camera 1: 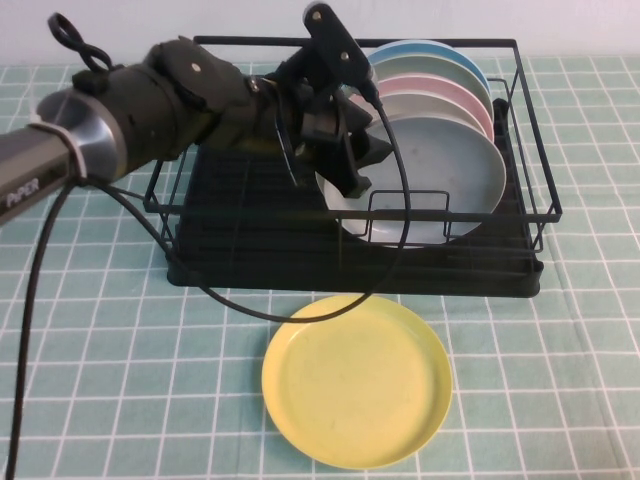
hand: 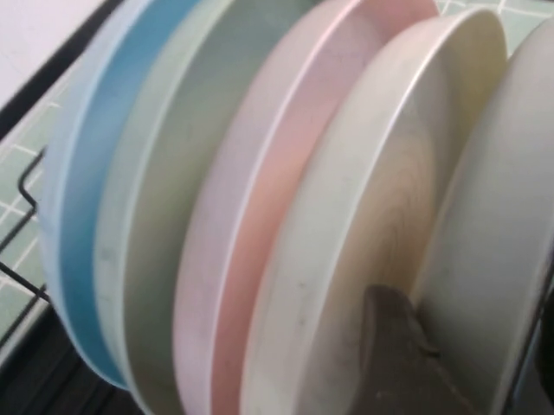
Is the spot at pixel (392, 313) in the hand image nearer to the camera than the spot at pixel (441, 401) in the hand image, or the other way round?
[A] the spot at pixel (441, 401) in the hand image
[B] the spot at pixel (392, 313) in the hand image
A
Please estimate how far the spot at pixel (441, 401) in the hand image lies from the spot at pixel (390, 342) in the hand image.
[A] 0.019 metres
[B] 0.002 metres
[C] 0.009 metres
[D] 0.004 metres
A
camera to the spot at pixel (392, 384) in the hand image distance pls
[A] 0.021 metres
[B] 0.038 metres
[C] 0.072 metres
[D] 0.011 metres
C
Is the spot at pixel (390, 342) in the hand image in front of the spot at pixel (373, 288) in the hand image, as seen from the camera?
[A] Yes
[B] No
A
